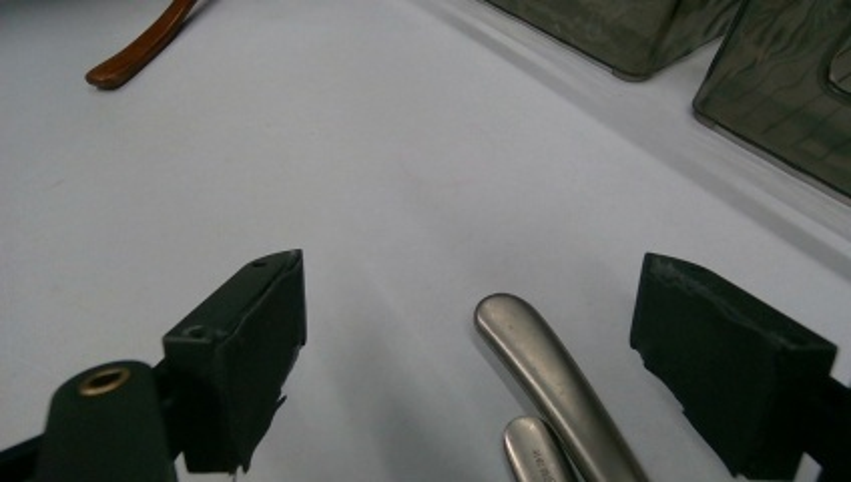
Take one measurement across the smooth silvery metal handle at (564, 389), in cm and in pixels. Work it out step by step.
True size ≈ 1.5 cm
Edges: (539, 408), (583, 376)
Size in pixels = sqrt((583 - 539)^2 + (408 - 376)^2) = 54 px
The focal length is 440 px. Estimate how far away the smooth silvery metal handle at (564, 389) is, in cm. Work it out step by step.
Depth = focal length * true size / size in pixels = 440 * 1.5 / 54 = 12.2 cm
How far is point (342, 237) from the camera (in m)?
0.154
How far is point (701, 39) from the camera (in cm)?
20.2
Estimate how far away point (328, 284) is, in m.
0.143
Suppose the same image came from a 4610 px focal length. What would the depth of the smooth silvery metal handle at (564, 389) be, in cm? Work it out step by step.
Depth = focal length * true size / size in pixels = 4610 * 1.5 / 54 = 128.1 cm
